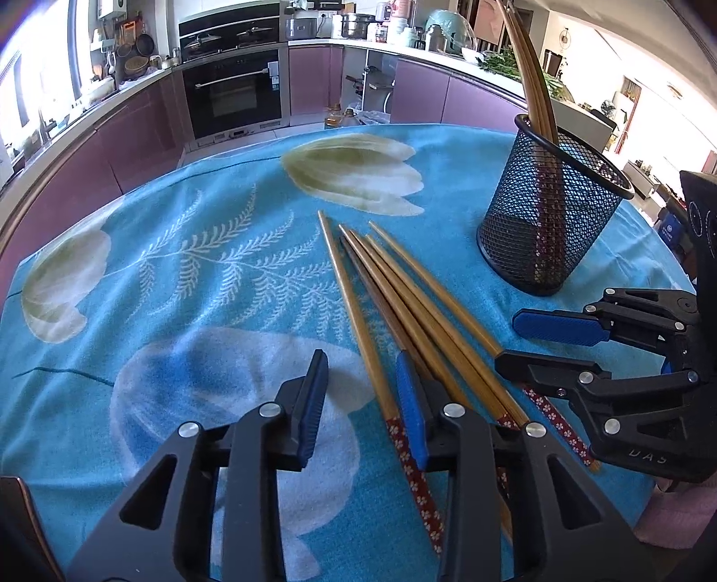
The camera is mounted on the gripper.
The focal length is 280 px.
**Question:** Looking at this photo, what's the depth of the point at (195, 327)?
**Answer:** 5.0 inches

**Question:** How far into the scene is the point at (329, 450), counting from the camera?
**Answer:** 4.0 inches

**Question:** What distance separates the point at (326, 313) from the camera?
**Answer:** 5.6 inches

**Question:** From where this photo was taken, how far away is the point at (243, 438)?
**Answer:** 2.4 inches

